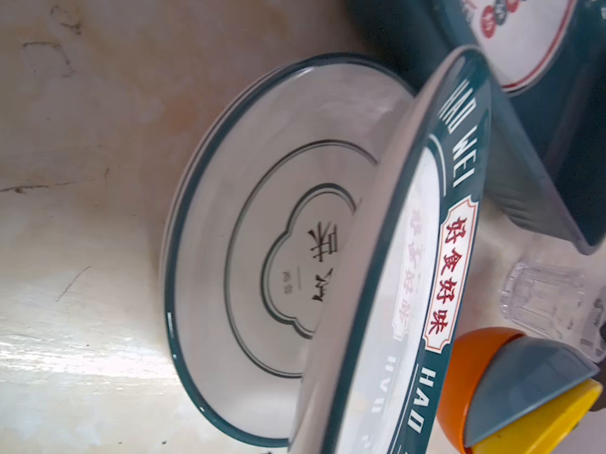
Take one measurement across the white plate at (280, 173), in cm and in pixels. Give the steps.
Actual size ≈ 15.8 cm
Opposite edges: (198, 408), (327, 55)
Size in pixels = √((327 − 198)² + (408 − 55)²) = 376 px
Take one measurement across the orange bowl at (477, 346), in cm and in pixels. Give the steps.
Actual size ≈ 9.6 cm
Opposite edges: (448, 438), (493, 327)
Size in pixels = √((493 − 448)² + (438 − 327)²) = 120 px
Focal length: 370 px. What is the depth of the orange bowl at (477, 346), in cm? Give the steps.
Distance = focal length × actual size / size in pixels = 370 × 9.6 / 120 = 29.6 cm
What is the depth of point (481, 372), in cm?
28.7
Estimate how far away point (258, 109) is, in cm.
15.4
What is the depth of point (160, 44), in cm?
14.9
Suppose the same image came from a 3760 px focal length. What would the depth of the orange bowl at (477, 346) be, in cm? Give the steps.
Distance = focal length × actual size / size in pixels = 3760 × 9.6 / 120 = 300.8 cm
